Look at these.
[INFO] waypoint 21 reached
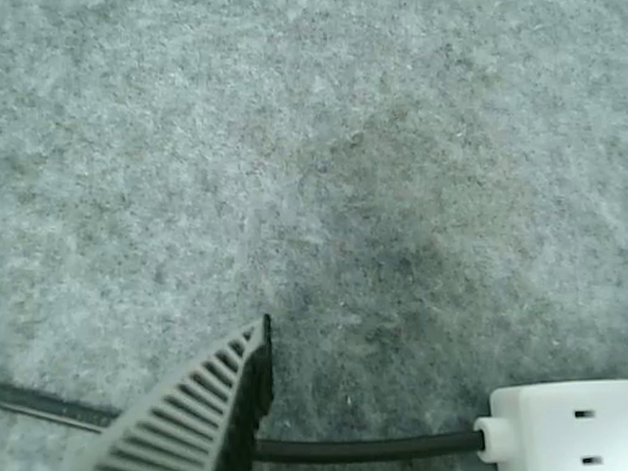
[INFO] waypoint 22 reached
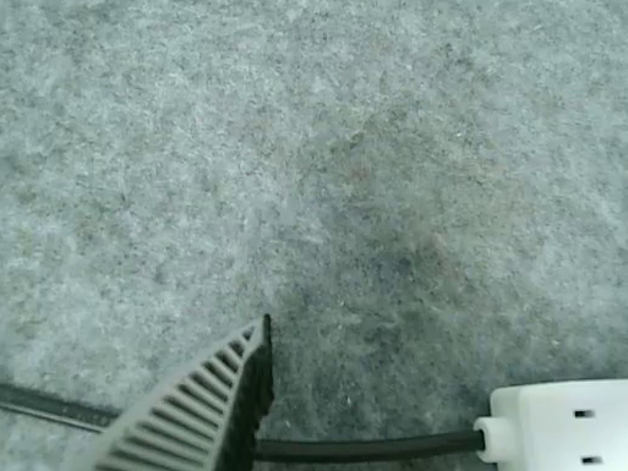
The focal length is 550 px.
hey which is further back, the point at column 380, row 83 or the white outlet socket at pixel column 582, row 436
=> the point at column 380, row 83
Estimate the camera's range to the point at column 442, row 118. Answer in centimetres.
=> 19.5 centimetres
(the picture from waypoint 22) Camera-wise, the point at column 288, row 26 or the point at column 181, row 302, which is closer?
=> the point at column 181, row 302
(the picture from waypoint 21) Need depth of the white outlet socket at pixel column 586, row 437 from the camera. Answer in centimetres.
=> 14.7 centimetres
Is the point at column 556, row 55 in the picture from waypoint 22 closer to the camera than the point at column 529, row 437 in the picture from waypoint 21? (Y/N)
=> N
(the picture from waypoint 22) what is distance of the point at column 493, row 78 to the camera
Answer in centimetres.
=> 20.6 centimetres
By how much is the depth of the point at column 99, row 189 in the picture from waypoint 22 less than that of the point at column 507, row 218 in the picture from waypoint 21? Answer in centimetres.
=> 2.7 centimetres
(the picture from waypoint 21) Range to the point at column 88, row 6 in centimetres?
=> 17.7 centimetres
